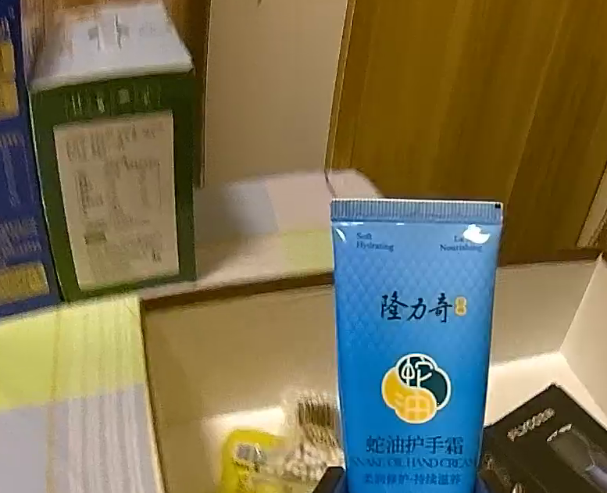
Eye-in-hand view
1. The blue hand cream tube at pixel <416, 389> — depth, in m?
I'd estimate 0.118 meters.
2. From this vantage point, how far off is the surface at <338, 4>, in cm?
Its depth is about 63.2 centimeters.
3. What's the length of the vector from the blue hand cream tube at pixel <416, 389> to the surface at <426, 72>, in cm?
approx 61.9 centimeters
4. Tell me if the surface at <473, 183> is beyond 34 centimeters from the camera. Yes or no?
yes
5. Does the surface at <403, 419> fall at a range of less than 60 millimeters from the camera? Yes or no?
no
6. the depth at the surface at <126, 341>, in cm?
Estimated at 45.8 centimeters.
